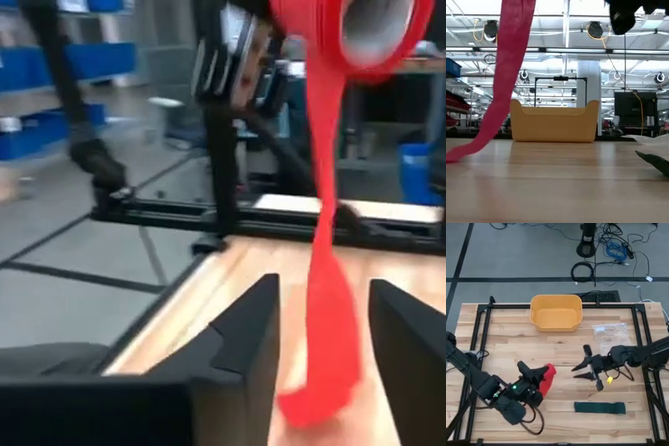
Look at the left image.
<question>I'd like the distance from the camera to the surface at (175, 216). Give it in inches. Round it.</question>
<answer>29</answer>
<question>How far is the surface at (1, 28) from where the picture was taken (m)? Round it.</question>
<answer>3.41</answer>
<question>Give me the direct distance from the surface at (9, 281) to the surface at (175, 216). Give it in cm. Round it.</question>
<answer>192</answer>
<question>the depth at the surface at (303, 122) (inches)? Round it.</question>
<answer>90</answer>
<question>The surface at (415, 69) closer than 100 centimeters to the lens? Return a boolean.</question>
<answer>False</answer>
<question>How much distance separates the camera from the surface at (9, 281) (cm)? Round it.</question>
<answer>231</answer>
